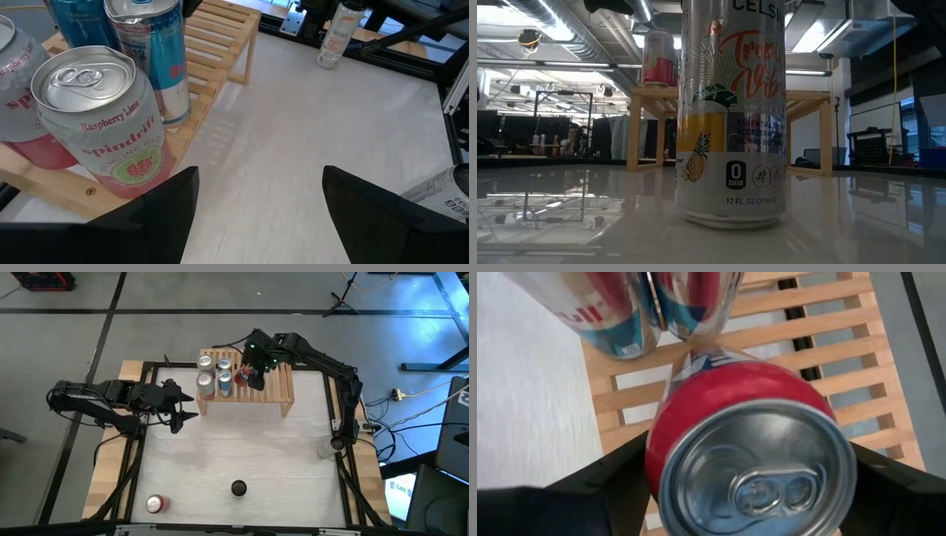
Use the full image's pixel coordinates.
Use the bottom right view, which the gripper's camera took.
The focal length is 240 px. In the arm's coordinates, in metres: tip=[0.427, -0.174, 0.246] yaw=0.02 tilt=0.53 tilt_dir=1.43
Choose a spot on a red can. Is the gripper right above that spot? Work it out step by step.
Red can: pixel (733, 397)
Spot straight below the gripper: (734, 443)
Gap right in the picture ≈ -0.009 m
Gap up in the picture ≈ 0.013 m
Picture right, in the arm's axes = (cos(yaw), sin(yaw)) = (cos(0.02), sin(0.02)) = (1.000, 0.020)
Picture up, in the arm's axes = (-sin(yaw), cos(yaw)) = (-0.020, 1.000)
Move = gap right × picture right + gap up × picture up = -0.009 × (1.000, 0.020) + 0.013 × (-0.020, 1.000) = (-0.009, 0.013) m
New position = tip + move = (0.427, -0.174) + (-0.009, 0.013) = (0.418, -0.161) m
Distance to move = √((-0.009)² + 0.013²) = 0.016 m
Lined up (within 0.02 m)? 0.016 < 0.02, so yes
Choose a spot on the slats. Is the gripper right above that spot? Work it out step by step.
Slats: pixel (821, 352)
Spot straight below the gripper: (734, 443)
Gap right in the picture ≈ 0.090 m
Gap up in the picture ≈ 0.075 m
Picture right, in the arm's axes = (cos(yaw), sin(yaw)) = (cos(0.02), sin(0.02)) = (1.000, 0.020)
Picture up, in the arm's axes = (-sin(yaw), cos(yaw)) = (-0.020, 1.000)
Move = gap right × picture right + gap up × picture up = 0.090 × (1.000, 0.020) + 0.075 × (-0.020, 1.000) = (0.088, 0.077) m
New position = tip + move = (0.427, -0.174) + (0.088, 0.077) = (0.515, -0.097) m
Distance to move = √(0.088² + 0.077²) = 0.117 m
Lined up (within 0.02 m)? 0.117 ≥ 0.02, so no
